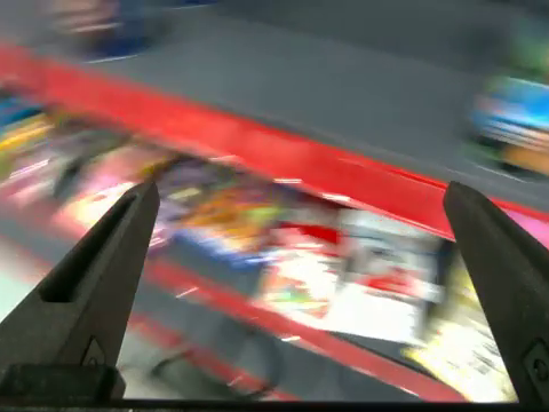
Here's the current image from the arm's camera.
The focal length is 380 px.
Which is farther from the spot the photo was taken from, point x=333, y=129 or point x=209, y=367? Use a full sentence.
Answer:
In terms of distance to the camera, between point x=333, y=129 and point x=209, y=367 the larger belongs to point x=209, y=367.
Based on this photo, what's the distance between point x=209, y=367 and point x=297, y=389? Answer in millimetres. Tell me briefly.
Answer:
The distance of point x=209, y=367 from point x=297, y=389 is about 234 mm.
If I'm looking through this camera, how far away is point x=287, y=381? Answer in millimetres. Use a full sentence.
Answer:
By my estimate, point x=287, y=381 is 941 mm from the camera.
depth of point x=420, y=306
Answer in millimetres. Tell me briefly.
Answer:
The camera sees point x=420, y=306 at a depth of 627 mm.
